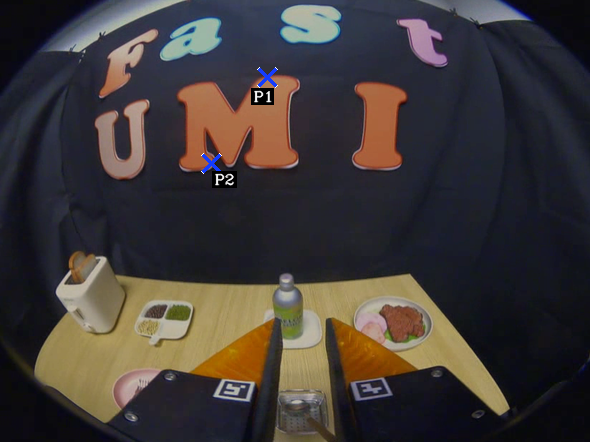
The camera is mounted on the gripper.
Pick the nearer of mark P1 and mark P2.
Mark P1.
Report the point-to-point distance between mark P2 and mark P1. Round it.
~32 cm.
